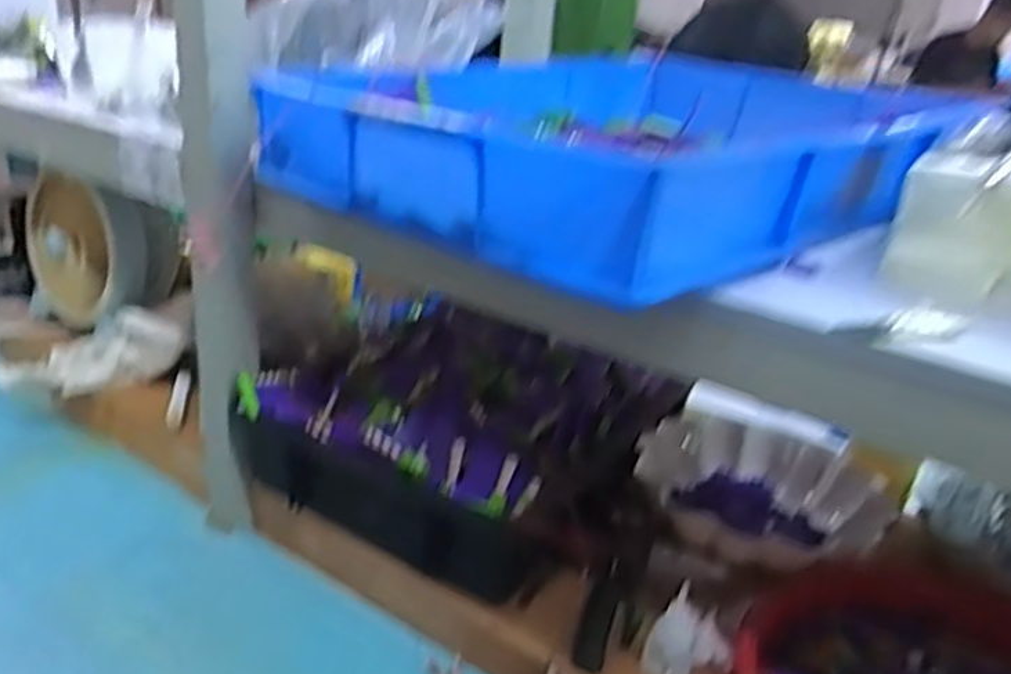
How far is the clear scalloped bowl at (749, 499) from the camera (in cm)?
79.6
